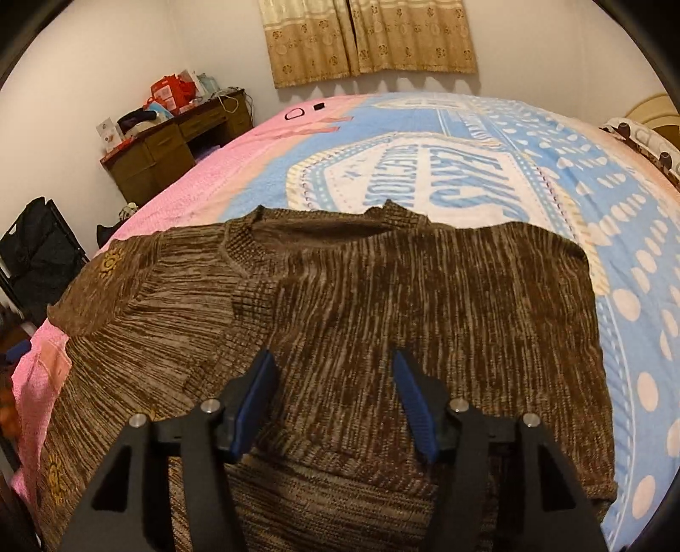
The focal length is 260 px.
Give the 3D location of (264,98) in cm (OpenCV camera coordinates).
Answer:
(-52.2, -151.2, 158.8)

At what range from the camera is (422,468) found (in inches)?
3.03

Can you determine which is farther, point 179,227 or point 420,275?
point 179,227

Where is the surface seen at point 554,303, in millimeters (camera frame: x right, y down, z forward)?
(113, 7, 96)

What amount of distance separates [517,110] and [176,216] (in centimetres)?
90.3

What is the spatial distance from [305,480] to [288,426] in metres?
0.025

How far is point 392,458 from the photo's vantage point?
8.3 centimetres

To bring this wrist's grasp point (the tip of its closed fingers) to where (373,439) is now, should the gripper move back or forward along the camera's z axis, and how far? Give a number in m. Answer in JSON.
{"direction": "back", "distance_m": 0.040}

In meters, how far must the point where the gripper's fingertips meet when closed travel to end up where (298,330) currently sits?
0.025

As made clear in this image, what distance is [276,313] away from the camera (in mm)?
142

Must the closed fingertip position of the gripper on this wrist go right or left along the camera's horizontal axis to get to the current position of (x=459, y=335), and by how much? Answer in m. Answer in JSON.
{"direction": "right", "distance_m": 0.057}

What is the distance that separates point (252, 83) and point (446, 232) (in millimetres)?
2192

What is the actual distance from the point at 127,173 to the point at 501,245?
1.852 m

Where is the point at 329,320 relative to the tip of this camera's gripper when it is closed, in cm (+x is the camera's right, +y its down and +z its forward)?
(-0.2, -2.1, 0.4)

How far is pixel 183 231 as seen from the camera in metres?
0.226

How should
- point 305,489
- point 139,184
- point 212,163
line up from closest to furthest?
point 305,489, point 212,163, point 139,184

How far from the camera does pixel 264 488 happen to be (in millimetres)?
81

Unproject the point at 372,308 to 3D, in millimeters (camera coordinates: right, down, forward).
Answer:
(21, 9, 132)

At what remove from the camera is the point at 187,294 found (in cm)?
17.4

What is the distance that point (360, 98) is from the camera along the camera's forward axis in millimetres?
743

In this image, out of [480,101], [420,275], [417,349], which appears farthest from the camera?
[480,101]

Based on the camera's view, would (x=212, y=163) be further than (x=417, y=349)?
Yes

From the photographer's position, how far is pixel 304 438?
94 millimetres

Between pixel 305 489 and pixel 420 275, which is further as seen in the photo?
pixel 420 275

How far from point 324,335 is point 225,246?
0.126m

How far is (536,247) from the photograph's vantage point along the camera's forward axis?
11.3 centimetres

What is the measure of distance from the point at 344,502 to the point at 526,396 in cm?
8.4
